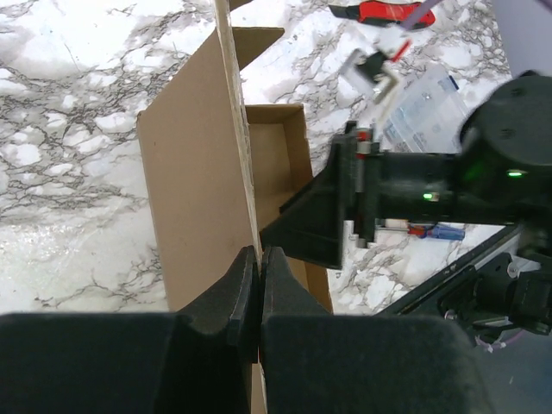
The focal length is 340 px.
- Let me know the depth of point column 254, row 128. Tell me briefly.
- Roughly 42.6 cm from the viewpoint.
- How far off is point column 453, row 45 from whoever took this picture? Tell me briefly.
- Estimated at 59.9 cm.
- Is it point column 435, row 172 or point column 63, row 120 that's farther from the camera? Tell me briefly.
- My answer is point column 63, row 120.
- Estimate depth: point column 211, row 296. Tell me briefly.
- 8.9 cm or so.
- Find the depth of point column 37, row 251. Tell me briefly.
- Roughly 33.7 cm from the viewpoint.
- How far off is point column 48, row 197 from whoever took this picture? Tell me briefly.
- 34.3 cm from the camera.
